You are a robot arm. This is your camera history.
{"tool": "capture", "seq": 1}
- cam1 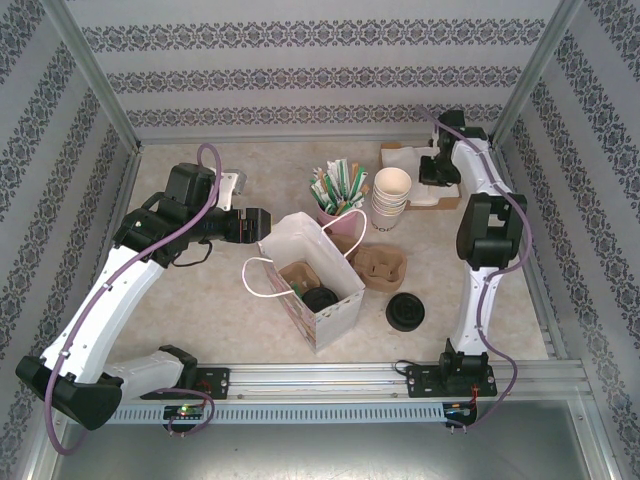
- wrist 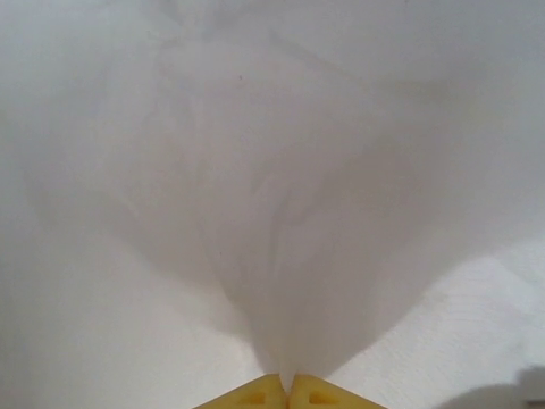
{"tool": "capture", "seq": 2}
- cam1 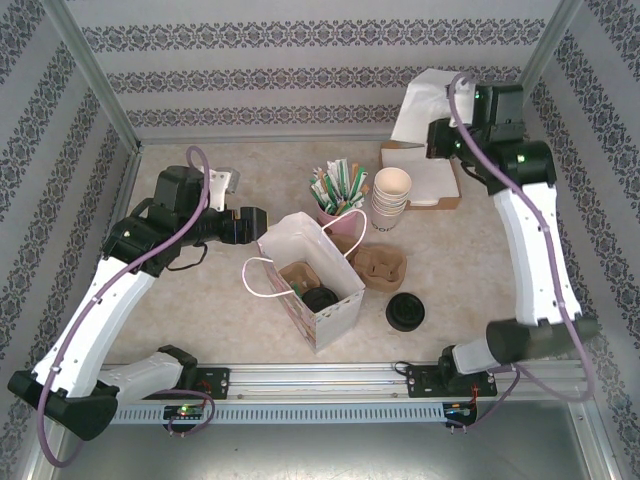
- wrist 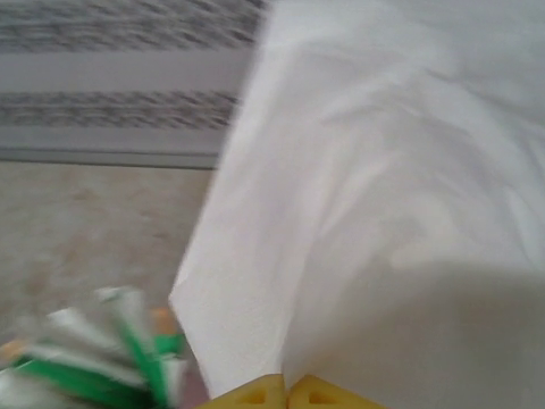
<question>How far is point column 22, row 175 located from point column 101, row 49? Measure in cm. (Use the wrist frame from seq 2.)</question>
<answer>about 28.3 cm</answer>
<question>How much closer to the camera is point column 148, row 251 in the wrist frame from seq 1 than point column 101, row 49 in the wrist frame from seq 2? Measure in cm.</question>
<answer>43.1 cm</answer>
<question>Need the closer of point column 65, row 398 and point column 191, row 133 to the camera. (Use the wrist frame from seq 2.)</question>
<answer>point column 65, row 398</answer>
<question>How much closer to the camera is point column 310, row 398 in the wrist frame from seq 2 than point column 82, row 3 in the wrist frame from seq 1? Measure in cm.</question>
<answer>4.5 cm</answer>
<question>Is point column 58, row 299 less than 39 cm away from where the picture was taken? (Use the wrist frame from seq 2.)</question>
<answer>no</answer>
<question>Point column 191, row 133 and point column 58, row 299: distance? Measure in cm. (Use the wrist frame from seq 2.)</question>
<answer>about 28.7 cm</answer>
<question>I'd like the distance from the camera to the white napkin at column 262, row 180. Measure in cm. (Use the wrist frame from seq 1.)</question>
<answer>about 12.3 cm</answer>
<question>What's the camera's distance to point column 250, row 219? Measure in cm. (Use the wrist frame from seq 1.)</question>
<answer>about 12.4 cm</answer>
